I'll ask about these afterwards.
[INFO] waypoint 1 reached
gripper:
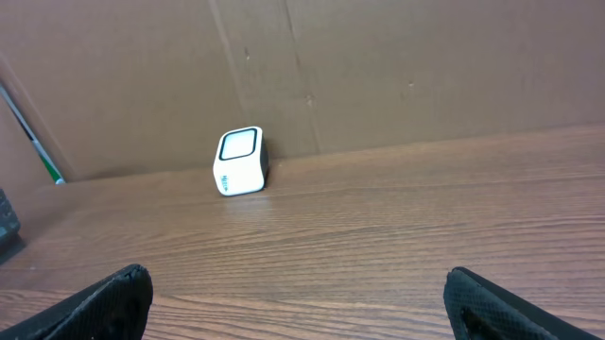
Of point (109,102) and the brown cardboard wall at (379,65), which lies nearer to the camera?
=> The brown cardboard wall at (379,65).
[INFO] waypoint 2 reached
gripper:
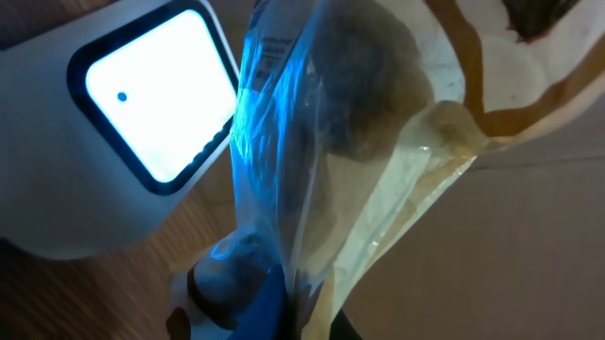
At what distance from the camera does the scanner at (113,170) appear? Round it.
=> Roughly 12 cm.
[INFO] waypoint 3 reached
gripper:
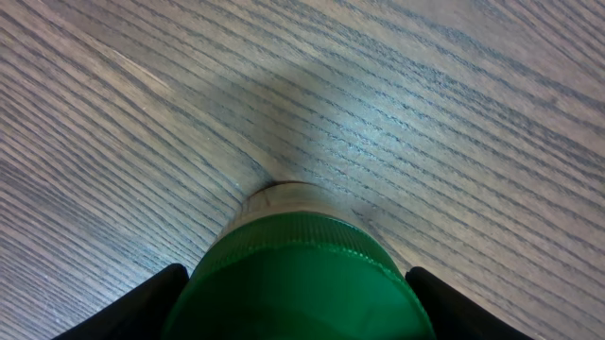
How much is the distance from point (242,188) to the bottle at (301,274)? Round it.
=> Roughly 9 cm.
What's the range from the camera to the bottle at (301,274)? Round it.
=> Roughly 7 cm.
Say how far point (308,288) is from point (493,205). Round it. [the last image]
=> Roughly 13 cm.
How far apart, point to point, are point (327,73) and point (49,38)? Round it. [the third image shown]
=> Roughly 13 cm.
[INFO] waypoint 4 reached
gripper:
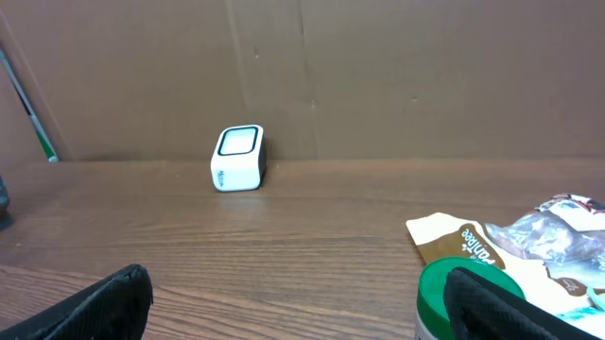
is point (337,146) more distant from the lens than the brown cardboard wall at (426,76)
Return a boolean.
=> True
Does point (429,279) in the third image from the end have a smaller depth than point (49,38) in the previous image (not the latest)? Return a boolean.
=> False
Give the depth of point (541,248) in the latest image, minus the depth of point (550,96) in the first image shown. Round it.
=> -19 cm.
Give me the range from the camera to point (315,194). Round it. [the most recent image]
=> Roughly 52 cm.
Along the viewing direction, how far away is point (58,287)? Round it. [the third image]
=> Roughly 15 cm.
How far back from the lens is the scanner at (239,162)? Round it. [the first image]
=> Roughly 55 cm.
